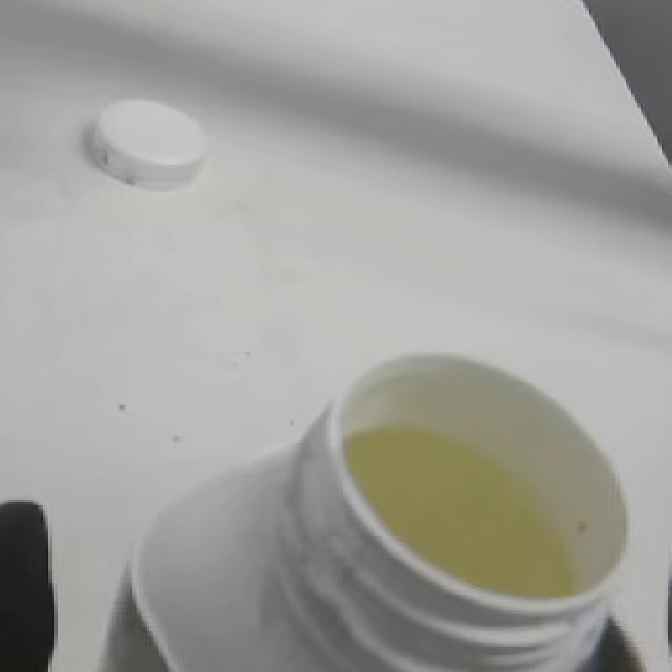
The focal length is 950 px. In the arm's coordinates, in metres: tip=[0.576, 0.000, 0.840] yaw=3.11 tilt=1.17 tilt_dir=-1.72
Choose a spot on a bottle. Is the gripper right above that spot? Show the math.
Bottle: pixel (370, 609)
Going straight down, the gripper lands at: (364, 568)
Offset right in the picture ≈ -0.006 m
Offset up in the picture ≈ -0.015 m
Picture right, in the arm's axes = (cos(yaw), sin(yaw)) = (cos(3.11), sin(3.11)) = (-1.000, 0.032)
Picture up, in the arm's axes = (-sin(yaw), cos(yaw)) = (-0.032, -1.000)
Move = offset right × picture right + offset up × picture up = -0.006 × (-1.000, 0.032) + (-0.015) × (-0.032, -1.000) = (0.006, 0.015) m
Target = tip + move = (0.576, 0.000) + (0.006, 0.015) = (0.582, 0.015) m
Distance to move = √(0.006² + 0.015²) = 0.016 m
Lined up (within 0.02 m)? 0.016 < 0.02, so yes
